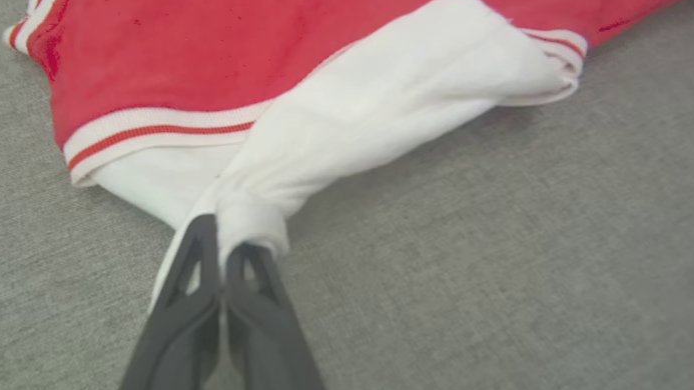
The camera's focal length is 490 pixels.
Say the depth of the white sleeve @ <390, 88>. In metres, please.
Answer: Looks like 0.153 m.
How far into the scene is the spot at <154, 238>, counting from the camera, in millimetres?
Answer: Roughly 148 mm.
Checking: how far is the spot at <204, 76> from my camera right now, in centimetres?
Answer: About 17.9 cm from the camera.
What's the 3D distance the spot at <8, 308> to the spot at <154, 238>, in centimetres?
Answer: Approximately 4.8 cm.
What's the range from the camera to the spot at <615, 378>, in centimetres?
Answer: 14.8 cm from the camera.
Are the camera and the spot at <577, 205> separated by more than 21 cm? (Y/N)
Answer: N
